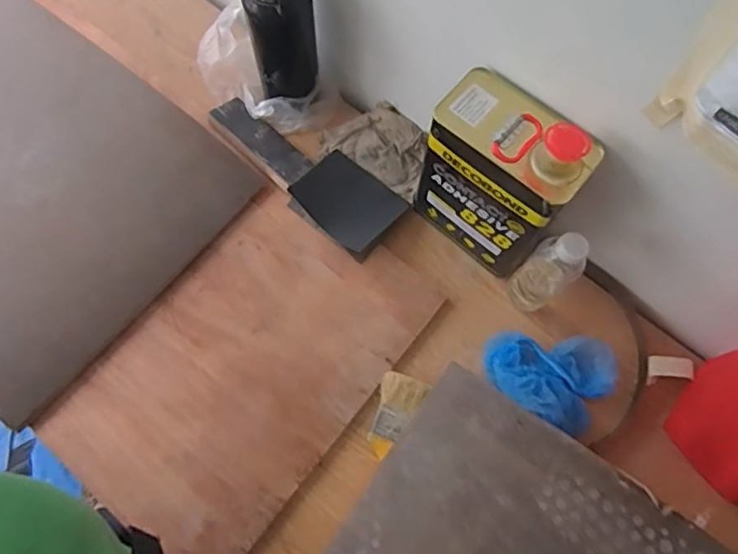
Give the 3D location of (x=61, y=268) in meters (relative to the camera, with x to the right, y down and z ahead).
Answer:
(-0.396, -0.013, 0.737)

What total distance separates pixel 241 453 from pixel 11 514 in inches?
15.41

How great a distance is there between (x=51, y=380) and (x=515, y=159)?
61.1cm

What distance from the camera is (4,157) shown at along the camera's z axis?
0.768m

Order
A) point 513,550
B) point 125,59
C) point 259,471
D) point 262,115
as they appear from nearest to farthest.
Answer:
point 513,550 → point 259,471 → point 262,115 → point 125,59

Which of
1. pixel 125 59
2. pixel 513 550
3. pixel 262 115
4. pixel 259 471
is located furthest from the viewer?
pixel 125 59

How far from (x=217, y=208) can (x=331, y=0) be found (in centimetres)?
32.2

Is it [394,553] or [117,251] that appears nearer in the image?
[394,553]

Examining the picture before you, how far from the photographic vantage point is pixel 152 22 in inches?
36.16

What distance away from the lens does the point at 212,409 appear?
725 mm

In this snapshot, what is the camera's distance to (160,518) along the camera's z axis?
693 millimetres

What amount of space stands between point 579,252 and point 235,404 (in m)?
0.445

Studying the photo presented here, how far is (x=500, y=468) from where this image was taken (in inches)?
26.51

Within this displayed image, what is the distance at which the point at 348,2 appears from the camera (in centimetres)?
74.6

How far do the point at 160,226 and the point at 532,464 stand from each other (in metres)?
0.551

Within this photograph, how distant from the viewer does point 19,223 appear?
736 millimetres

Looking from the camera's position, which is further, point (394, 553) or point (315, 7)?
point (315, 7)

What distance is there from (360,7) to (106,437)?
64.3 centimetres

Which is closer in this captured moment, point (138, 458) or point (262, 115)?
point (138, 458)

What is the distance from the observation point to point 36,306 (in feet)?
2.367

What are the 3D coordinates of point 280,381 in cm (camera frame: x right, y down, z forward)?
(-11.2, 12.8, 73.4)

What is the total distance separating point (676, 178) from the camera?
0.561 meters

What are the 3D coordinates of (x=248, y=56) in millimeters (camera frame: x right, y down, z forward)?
(-187, -344, 859)
